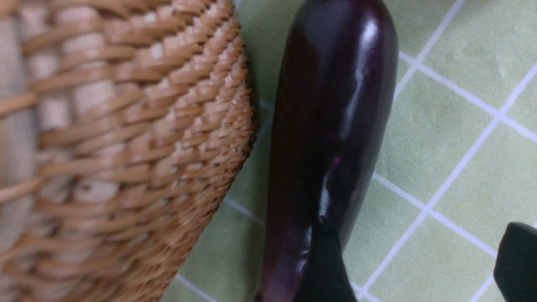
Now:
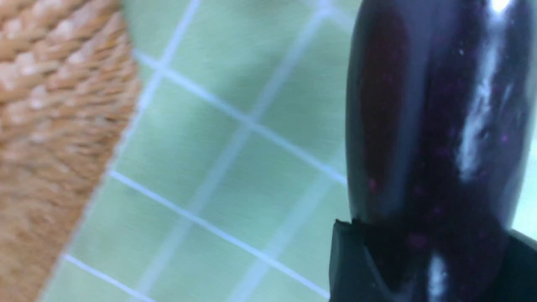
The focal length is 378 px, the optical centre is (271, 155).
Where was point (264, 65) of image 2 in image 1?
hidden
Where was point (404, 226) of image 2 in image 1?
moved
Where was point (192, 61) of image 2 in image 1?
hidden
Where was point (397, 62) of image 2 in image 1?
moved
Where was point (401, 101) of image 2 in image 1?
moved
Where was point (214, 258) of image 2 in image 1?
hidden
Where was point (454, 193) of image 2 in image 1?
moved
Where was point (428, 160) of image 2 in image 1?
moved
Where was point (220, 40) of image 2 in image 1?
hidden
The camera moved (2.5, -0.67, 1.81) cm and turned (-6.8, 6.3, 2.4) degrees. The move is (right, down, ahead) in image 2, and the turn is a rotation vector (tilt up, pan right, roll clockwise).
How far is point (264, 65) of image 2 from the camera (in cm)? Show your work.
Match in image 1: hidden, so can't triangulate
Depth by eye ≈ 14.3 cm
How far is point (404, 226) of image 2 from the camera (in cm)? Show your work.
Match in image 1: it moved, so can't triangulate
Depth by eye ≈ 8.2 cm
